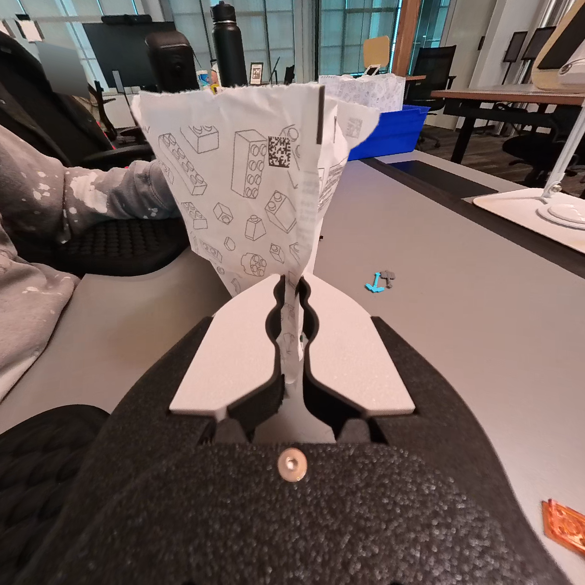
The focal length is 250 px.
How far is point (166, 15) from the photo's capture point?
4.860 metres

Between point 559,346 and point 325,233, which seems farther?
point 325,233

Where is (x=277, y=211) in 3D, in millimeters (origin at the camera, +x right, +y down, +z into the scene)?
(-8, -41, 124)

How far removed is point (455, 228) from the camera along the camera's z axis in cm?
36.3

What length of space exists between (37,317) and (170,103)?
23.5cm

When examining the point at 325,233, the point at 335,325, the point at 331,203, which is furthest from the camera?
the point at 331,203

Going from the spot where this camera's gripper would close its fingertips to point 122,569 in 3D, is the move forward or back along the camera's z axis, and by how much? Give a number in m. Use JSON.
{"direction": "back", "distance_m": 0.106}

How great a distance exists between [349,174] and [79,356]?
0.590 meters

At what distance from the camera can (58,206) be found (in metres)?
0.345

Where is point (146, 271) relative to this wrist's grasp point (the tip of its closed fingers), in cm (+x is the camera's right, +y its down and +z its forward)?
(-18.7, -1.9, 16.9)

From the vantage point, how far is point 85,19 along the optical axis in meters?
4.416

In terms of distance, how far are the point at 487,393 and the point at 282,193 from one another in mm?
201

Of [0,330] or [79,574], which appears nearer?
[79,574]

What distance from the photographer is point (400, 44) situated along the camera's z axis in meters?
3.492

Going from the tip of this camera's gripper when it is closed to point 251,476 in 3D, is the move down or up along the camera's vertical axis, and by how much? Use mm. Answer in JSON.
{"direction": "down", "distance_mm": 44}

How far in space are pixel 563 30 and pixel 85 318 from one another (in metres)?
0.711

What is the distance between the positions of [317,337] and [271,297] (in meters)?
0.030

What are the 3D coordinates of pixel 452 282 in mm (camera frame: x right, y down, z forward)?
(178, -11, 274)

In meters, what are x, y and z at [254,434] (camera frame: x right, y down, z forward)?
(-0.026, 0.096, 0.167)

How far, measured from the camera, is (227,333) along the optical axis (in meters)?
0.087

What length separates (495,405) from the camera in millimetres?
173

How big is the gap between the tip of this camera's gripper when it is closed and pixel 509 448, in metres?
0.172

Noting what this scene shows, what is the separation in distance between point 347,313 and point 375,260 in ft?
0.777

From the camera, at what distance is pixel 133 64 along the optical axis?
4287 mm

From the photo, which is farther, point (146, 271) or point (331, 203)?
point (331, 203)

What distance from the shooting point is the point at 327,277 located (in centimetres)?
29.2

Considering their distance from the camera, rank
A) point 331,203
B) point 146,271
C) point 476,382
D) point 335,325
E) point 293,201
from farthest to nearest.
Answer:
1. point 331,203
2. point 146,271
3. point 476,382
4. point 293,201
5. point 335,325
